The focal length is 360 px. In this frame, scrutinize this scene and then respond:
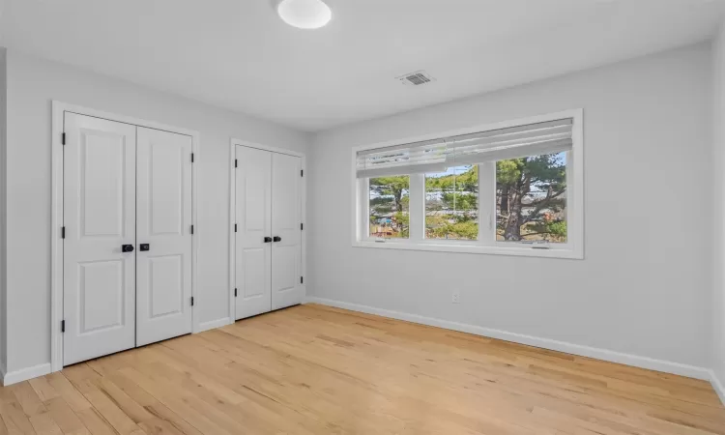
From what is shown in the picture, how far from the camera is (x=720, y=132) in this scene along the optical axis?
7.59ft

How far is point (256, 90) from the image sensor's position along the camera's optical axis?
340 cm

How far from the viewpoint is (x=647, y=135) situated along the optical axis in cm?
274

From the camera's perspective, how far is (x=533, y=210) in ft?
11.2

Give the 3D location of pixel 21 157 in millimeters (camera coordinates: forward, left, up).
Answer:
(2611, 2500, 443)

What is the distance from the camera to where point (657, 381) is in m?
2.53

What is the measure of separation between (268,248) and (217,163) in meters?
1.19

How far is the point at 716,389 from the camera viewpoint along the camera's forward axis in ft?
7.74

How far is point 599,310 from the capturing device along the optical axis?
9.54ft

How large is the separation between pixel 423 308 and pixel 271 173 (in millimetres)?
2454

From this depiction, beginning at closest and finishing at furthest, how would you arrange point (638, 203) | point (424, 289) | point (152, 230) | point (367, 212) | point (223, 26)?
1. point (223, 26)
2. point (638, 203)
3. point (152, 230)
4. point (424, 289)
5. point (367, 212)

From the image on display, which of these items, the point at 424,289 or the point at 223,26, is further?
the point at 424,289

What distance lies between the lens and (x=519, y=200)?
138 inches

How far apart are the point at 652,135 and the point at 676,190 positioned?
1.47ft

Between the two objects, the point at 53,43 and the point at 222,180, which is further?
the point at 222,180

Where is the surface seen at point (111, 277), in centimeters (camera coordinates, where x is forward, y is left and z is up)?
(306, 216, -52)

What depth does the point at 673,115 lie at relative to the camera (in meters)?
2.65

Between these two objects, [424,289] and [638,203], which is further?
[424,289]

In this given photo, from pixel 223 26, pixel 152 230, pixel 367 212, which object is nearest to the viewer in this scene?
pixel 223 26

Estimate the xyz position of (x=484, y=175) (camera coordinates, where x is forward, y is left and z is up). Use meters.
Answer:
(3.67, -1.26, 0.43)

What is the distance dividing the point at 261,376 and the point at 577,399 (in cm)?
216

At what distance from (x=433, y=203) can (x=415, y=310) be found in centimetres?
124

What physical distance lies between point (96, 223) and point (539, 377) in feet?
12.2
